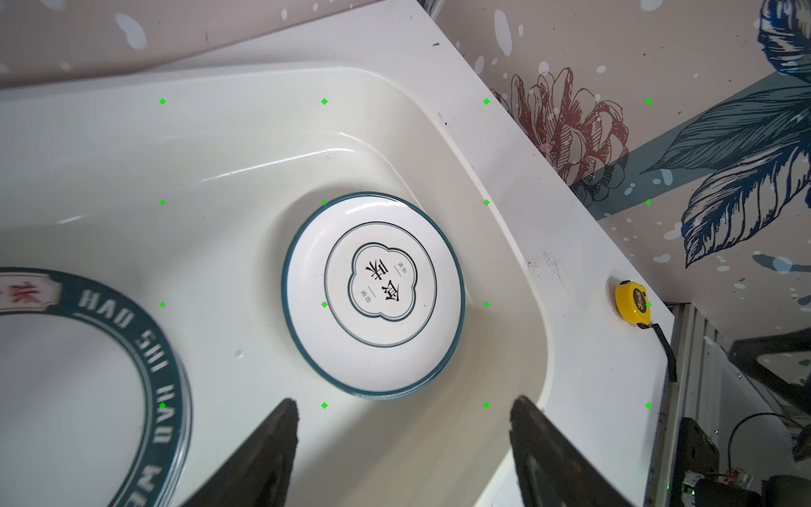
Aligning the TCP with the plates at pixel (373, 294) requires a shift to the left.
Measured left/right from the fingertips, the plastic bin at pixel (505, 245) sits 99 millimeters right.
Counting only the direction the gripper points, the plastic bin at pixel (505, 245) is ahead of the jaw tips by 180 millimeters.
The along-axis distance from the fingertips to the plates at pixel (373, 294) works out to 173 millimeters.
